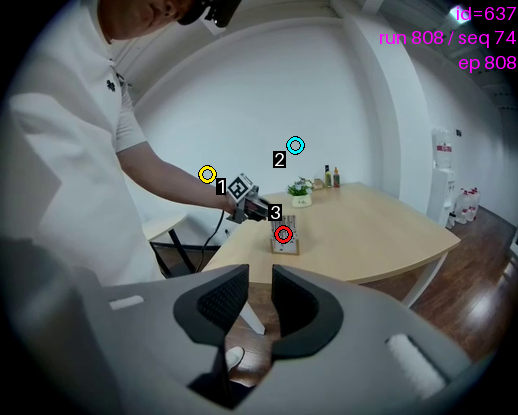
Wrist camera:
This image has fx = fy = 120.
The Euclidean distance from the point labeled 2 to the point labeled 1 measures 0.965 metres.
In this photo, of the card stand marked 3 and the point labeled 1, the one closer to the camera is the card stand marked 3.
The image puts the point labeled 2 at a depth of 0.994 metres.
